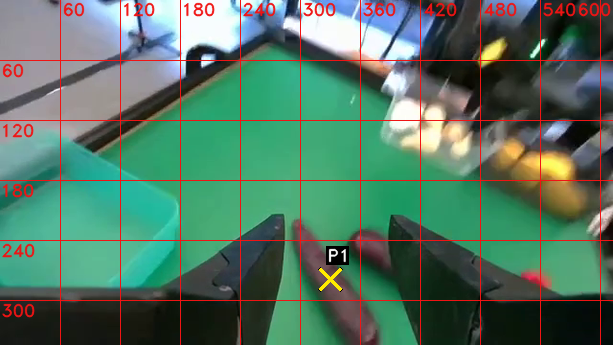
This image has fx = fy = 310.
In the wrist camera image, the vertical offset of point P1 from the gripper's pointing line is 15.5 cm down.
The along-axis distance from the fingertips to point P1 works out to 16.9 cm.
